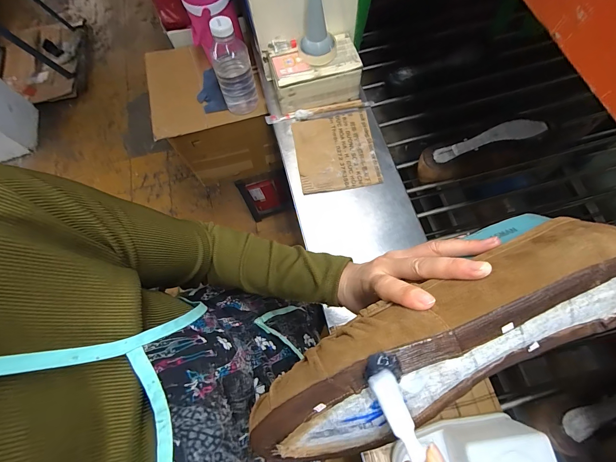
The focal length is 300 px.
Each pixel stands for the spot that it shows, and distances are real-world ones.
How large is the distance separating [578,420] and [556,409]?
0.027 metres

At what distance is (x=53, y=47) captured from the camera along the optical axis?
2.049m

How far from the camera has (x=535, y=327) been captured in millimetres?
186

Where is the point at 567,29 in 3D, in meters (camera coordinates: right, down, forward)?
(0.228, -0.176, 0.260)

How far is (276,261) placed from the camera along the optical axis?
0.348 metres

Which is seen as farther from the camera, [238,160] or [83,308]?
[238,160]

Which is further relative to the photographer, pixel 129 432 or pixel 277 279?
pixel 277 279

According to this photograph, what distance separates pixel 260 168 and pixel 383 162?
1.816 ft

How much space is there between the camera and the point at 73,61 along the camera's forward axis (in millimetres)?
1964

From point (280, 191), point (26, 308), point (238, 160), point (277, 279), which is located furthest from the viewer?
point (280, 191)

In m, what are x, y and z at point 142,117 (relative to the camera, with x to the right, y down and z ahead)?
(-1.018, -0.703, 1.827)

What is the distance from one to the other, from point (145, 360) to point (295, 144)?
1.911ft

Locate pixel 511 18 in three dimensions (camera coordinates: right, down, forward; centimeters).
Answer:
(55.1, -57.4, 80.2)

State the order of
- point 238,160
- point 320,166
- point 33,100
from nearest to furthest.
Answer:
point 320,166
point 238,160
point 33,100

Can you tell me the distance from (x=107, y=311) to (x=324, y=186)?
1.674 ft

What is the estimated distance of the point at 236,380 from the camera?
228mm

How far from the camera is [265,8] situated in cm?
68.9

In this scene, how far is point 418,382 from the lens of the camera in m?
0.182

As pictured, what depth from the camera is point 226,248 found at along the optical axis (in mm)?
366

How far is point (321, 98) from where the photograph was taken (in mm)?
706

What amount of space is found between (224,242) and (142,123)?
5.932 feet

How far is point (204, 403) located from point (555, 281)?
0.232 metres

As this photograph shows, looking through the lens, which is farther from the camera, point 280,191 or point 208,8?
point 280,191
